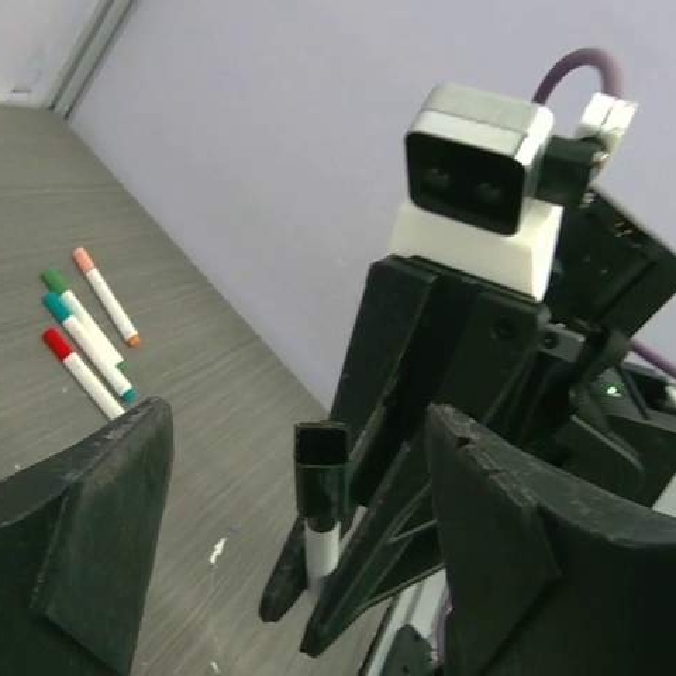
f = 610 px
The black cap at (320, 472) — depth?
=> 5.6 inches
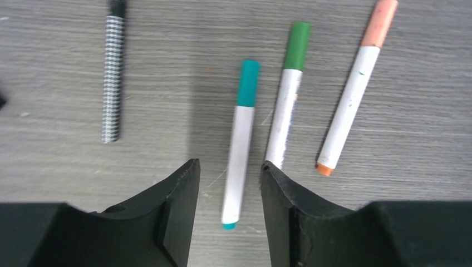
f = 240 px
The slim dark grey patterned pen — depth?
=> 6.3 inches
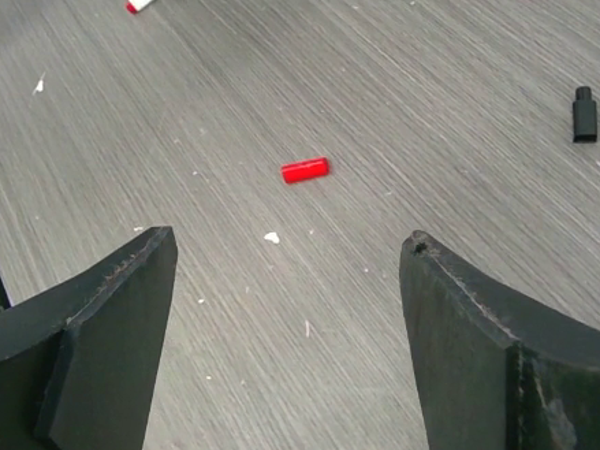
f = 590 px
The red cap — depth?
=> 15.7 inches
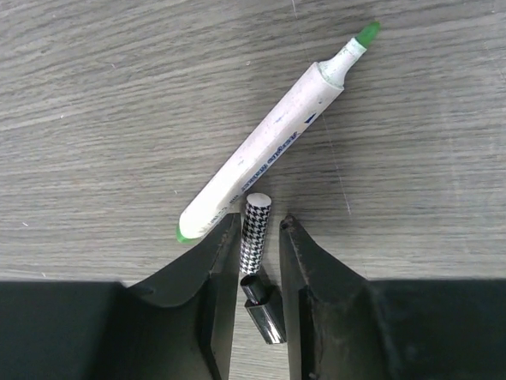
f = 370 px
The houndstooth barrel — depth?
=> 5.9 inches
